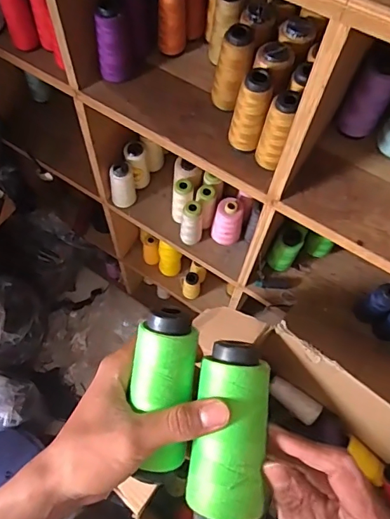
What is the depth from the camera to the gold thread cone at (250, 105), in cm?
58.1
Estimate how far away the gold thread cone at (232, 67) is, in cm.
60.9
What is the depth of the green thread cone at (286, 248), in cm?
84.7
